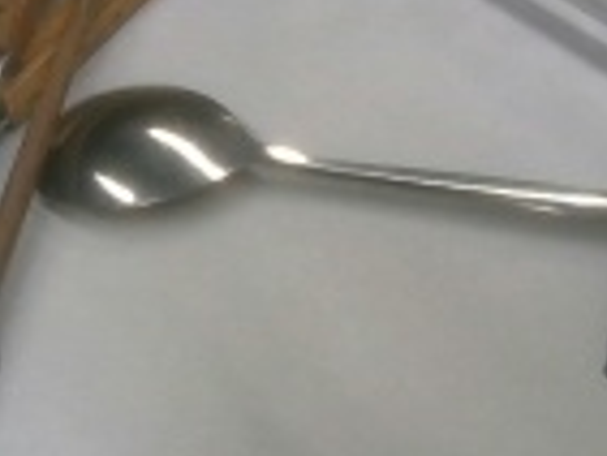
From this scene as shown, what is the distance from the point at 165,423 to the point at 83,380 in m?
0.019

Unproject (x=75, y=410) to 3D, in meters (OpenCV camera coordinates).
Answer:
(-0.043, 0.034, 0.177)

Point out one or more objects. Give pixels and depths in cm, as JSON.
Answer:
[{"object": "spoon", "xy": [170, 148], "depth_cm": 20.7}]

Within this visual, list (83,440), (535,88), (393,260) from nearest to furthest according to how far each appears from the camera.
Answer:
(83,440), (393,260), (535,88)

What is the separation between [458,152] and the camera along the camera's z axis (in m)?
0.210

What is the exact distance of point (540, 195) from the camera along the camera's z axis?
0.656ft

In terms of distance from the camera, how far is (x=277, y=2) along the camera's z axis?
23.9 cm

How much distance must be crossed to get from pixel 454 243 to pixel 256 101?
0.191ft

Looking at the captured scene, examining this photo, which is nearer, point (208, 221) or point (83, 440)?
point (83, 440)

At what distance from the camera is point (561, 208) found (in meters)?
0.199

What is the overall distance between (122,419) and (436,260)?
0.070m

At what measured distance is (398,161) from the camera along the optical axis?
0.209 metres

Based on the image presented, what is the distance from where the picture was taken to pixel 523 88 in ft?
0.721

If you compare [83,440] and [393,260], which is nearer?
[83,440]

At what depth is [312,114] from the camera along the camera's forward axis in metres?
0.217

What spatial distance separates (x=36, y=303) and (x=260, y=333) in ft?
0.153

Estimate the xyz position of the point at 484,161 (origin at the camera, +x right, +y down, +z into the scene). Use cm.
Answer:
(3.9, -1.5, 20.9)

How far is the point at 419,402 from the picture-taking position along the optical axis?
0.177m
